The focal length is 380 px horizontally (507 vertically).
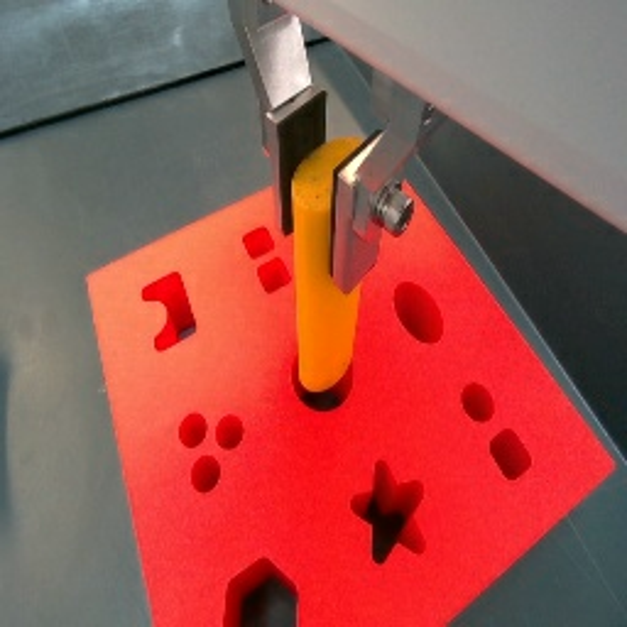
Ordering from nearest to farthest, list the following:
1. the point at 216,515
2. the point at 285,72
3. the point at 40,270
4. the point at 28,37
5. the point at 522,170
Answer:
the point at 285,72, the point at 216,515, the point at 522,170, the point at 40,270, the point at 28,37

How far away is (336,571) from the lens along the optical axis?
0.177 meters

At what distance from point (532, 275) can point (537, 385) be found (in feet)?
0.307

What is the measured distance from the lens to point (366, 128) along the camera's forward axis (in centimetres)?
39.6

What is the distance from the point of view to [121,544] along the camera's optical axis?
0.228 m

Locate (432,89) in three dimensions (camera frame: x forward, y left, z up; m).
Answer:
(0.070, -0.023, 0.031)

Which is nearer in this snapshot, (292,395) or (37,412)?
(292,395)

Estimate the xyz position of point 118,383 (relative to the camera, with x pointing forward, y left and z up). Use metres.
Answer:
(0.218, 0.108, -0.030)

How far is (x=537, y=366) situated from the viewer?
0.734ft

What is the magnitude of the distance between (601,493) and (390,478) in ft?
0.492

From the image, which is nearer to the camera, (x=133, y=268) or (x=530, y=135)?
(x=530, y=135)

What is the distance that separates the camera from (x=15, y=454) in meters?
0.252

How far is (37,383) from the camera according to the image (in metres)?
0.273

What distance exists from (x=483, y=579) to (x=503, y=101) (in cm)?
17.2

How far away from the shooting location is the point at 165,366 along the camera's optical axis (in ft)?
0.731

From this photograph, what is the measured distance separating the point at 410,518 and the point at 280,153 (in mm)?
149

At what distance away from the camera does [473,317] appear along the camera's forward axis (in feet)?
0.781

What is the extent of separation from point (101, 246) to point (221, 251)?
0.139m

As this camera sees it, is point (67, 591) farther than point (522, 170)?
No

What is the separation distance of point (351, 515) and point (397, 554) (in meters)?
0.025

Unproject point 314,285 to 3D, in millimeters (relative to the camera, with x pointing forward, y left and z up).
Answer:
(166, -4, 9)

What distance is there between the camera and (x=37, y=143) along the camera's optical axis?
1.277ft

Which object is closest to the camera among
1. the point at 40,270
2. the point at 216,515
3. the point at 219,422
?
the point at 216,515
